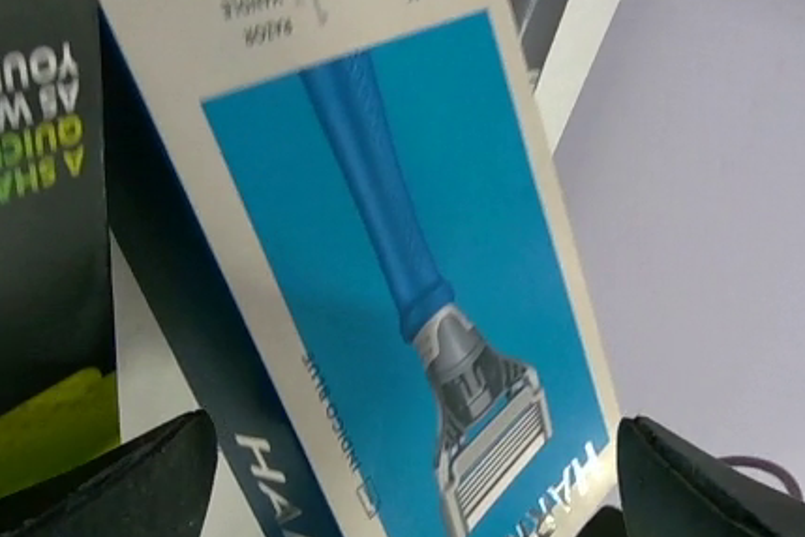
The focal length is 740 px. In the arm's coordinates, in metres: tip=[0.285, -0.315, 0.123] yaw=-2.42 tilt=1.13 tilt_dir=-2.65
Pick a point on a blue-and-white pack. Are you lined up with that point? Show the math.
Blue-and-white pack: pixel (316, 32)
Spot straight below the gripper: (339, 388)
Error right in the picture ≈ 0.051 m (measured parallel to the ground, though from here the point appears left of the landing spot)
Error up in the picture ≈ 0.039 m
Picture right, in the arm's axes = (cos(yaw), sin(yaw)) = (cos(-2.42), sin(-2.42)) = (-0.751, -0.661)
Picture up, in the arm's axes = (-sin(yaw), cos(yaw)) = (0.661, -0.751)
Move = error right · picture right + error up · picture up = 0.051 · (-0.751, -0.661) + 0.039 · (0.661, -0.751) = (-0.013, -0.063) m
Goal = tip + move = (0.285, -0.315) + (-0.013, -0.063) = (0.272, -0.378) m
Distance to move = √((-0.013)² + (-0.063)²) = 0.064 m
Lined up (within 0.02 m)? 0.064 ≥ 0.02, so no
